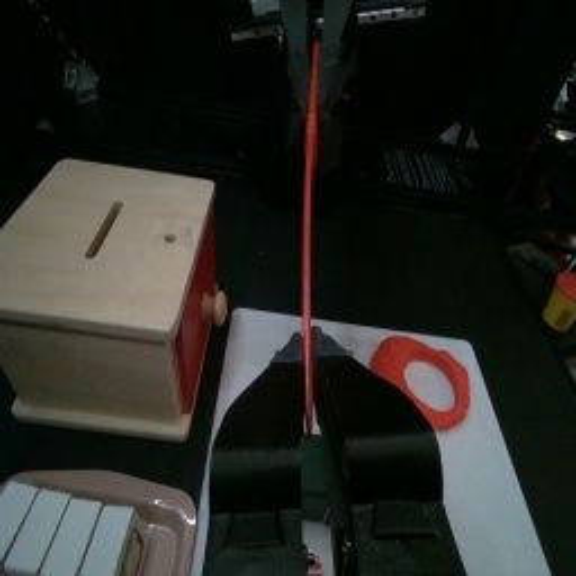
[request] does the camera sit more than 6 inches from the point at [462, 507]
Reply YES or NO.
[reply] YES
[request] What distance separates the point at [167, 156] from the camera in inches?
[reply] 25.4
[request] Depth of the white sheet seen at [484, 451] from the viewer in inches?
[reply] 14.2
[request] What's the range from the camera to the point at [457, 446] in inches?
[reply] 14.2
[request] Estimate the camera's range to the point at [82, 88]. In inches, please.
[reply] 26.7
